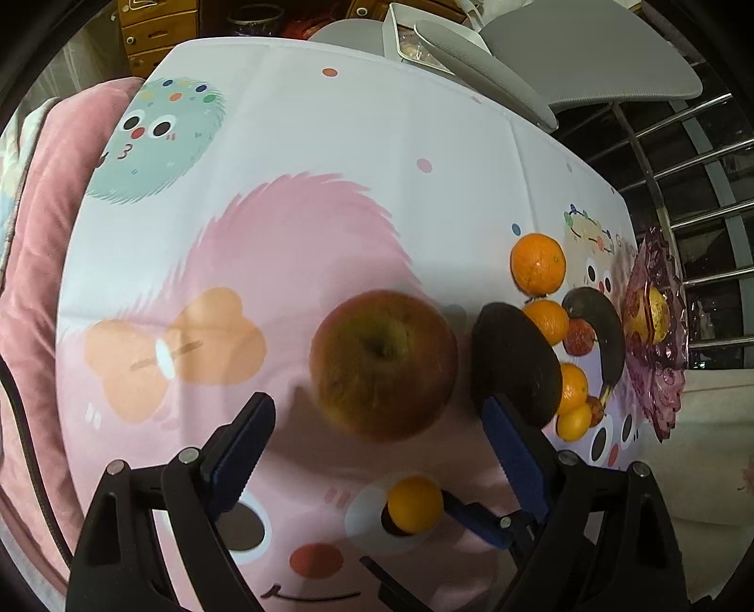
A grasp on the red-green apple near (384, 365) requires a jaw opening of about 5.7cm.
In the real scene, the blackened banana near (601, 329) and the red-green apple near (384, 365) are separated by 25.5cm, point to point.
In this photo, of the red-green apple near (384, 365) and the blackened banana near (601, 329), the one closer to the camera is the red-green apple.
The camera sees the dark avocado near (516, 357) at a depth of 13.6cm.
